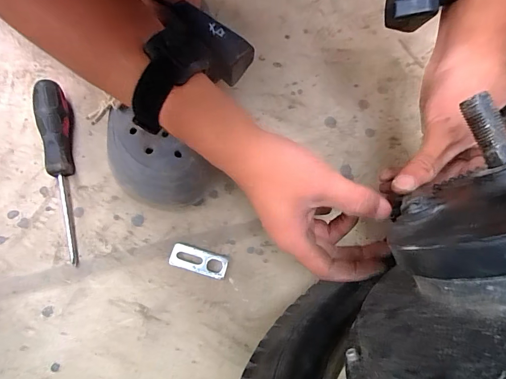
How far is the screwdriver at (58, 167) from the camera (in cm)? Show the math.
Edges: (41, 79), (77, 265)
True size parallel to the image plane ≈ 20.5 cm
Size in pixels = sqrt((77 - 41)^2 + (265 - 79)^2) = 189 px
Focal length ≈ 350 px
Distance from the camera = focal length * true size / size in pixels = 350 * 20.5 / 189 = 38.0 cm
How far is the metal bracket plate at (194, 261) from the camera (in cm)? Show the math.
Edges: (171, 252), (227, 269)
True size parallel to the image plane ≈ 6.1 cm
Size in pixels = sqrt((227 - 171)^2 + (269 - 252)^2) = 59 px
Distance from the camera = focal length * true size / size in pixels = 350 * 6.1 / 59 = 36.2 cm
